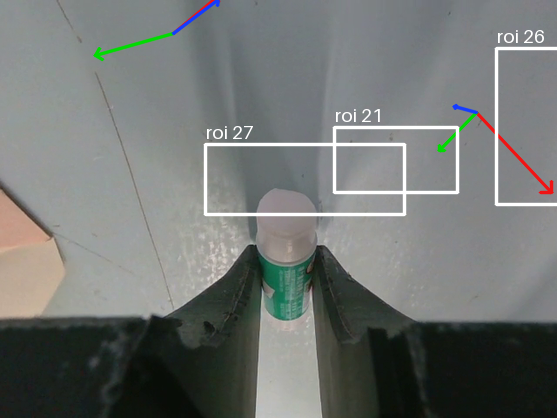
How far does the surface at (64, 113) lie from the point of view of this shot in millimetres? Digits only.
114
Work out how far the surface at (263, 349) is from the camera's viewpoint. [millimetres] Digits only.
203
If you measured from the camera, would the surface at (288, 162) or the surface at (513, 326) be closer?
surface at (513, 326)
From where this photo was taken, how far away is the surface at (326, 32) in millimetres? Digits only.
103
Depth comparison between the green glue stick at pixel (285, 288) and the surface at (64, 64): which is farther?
green glue stick at pixel (285, 288)
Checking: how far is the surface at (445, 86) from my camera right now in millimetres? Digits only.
115
